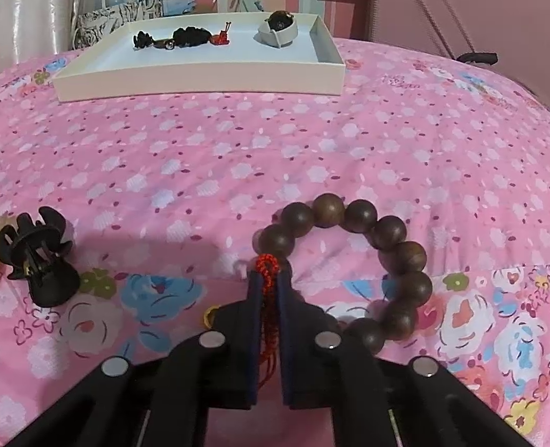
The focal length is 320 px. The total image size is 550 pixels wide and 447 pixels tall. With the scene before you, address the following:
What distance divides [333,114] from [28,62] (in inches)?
23.58

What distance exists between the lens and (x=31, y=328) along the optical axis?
0.125 m

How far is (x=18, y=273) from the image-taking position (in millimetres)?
125

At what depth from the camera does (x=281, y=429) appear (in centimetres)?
10.7

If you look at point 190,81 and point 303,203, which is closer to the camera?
point 303,203

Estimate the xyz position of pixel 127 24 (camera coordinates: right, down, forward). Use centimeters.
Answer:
(-25.1, -33.2, 41.6)

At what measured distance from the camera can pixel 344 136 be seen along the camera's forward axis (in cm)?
24.5

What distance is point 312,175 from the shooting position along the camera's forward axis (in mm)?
213

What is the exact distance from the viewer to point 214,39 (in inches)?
15.45

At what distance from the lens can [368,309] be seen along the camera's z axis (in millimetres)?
147

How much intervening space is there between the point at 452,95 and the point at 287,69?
7.57 inches

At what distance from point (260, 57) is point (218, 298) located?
1.070ft

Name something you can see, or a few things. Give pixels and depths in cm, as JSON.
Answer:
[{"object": "pink flowered cover", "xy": [215, 167], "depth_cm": 21.7}, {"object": "white tray", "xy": [194, 82], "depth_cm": 28.5}]

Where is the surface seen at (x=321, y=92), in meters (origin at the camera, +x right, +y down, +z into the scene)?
(0.047, -0.129, 0.292)

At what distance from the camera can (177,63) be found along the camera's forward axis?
10.58 inches

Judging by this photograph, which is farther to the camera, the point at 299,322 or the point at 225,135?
the point at 225,135

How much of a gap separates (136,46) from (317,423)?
496mm

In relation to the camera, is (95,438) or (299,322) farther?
(299,322)
